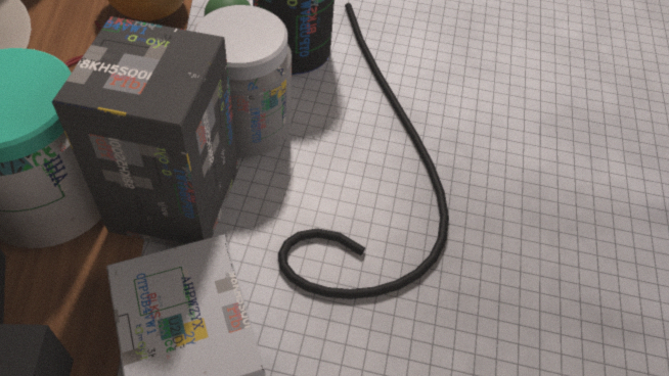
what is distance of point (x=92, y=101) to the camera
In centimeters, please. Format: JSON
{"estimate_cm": 30.7}

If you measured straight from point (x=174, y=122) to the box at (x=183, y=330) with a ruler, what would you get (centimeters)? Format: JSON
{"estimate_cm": 11.9}

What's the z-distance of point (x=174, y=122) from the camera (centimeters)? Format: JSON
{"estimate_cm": 30.2}

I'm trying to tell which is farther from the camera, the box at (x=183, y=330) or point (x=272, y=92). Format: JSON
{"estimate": "point (x=272, y=92)"}

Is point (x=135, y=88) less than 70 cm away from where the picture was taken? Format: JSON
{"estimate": true}

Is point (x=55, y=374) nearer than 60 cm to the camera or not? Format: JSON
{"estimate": true}

